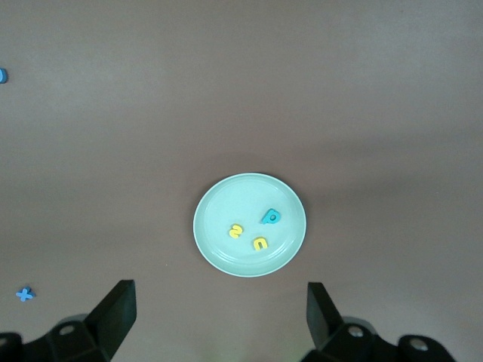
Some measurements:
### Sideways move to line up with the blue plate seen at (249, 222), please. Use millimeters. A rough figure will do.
Right 25 mm.

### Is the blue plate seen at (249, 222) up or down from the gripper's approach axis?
Down.

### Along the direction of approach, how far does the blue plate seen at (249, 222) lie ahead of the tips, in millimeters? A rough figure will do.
365 mm.

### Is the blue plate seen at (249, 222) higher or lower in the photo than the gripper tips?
Higher.

